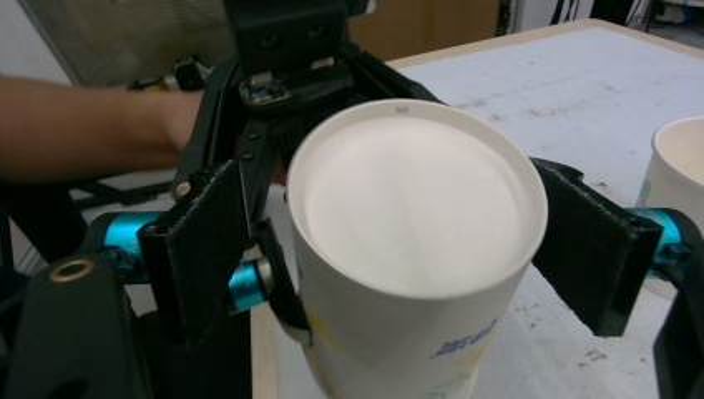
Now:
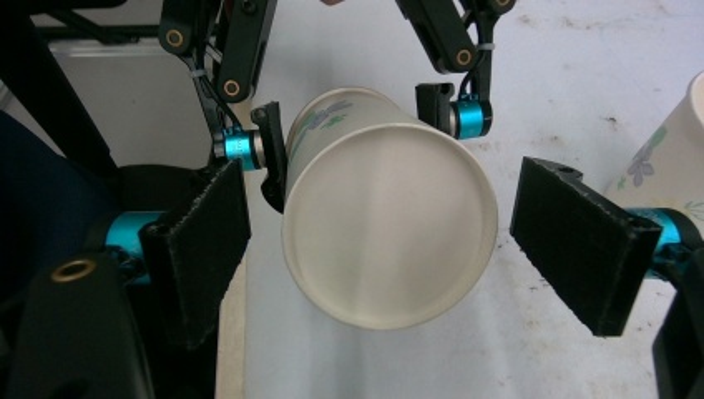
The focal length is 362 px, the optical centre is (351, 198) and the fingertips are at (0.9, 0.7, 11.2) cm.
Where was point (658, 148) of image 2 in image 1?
[649, 200]
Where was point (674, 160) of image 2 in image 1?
[666, 203]
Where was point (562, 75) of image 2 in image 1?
[543, 155]
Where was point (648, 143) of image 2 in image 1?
[640, 198]
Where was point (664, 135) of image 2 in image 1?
[650, 187]
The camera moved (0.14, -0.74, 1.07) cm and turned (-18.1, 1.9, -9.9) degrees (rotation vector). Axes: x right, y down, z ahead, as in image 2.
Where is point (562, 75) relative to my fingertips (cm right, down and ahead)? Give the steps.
Match in image 1: (543, 155)
Lens distortion: small
Corrected for the turn = (543, 155) rotated by (18.1, -1.9, 9.9) degrees = (557, 69)
Shift in y = 69 - 75 = -6 px, too small to triangulate
Estimated depth ≈ 28.5 cm
Right of the camera = (x - centre x) × depth / focal length = (562 - 351) × 28.5 / 362 = 16.6 cm
Down from the camera = (y - centre y) × depth / focal length = (75 - 198) × 28.5 / 362 = -9.7 cm
Offset = (right, down, depth) - fingertips = (16.6, -9.7, 28.5) - (0.9, 0.7, 11.2) = (15.7, -10.4, 17.3) cm
Between the fingers? no
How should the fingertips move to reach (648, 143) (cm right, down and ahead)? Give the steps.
Match in image 1: (640, 198)
Lens distortion: small
Corrected for the turn = (640, 198) rotated by (18.1, -1.9, 9.9) degrees = (634, 132)
Shift in x = 634 - 648 = -14 px
Pixels from centre = 634 - 351 = 283 px
Depth = (focal length × move right - pixels from centre × move ahead) / shift = (362 × 0.14 - 283 × 1.07) / (-14) = (50.68 - 302.81) / (-14) = -252.13 / (-14) = 18.0 cm
Right of the camera = (x - centre x) × depth / focal length = (648 - 351) × 18.0 / 362 = 14.8 cm
Down from the camera = (y - centre y) × depth / focal length = (143 - 198) × 18.0 / 362 = -2.7 cm
Offset = (right, down, depth) - fingertips = (14.8, -2.7, 18.0) - (0.9, 0.7, 11.2) = (13.9, -3.4, 6.8) cm
Between the fingers? no
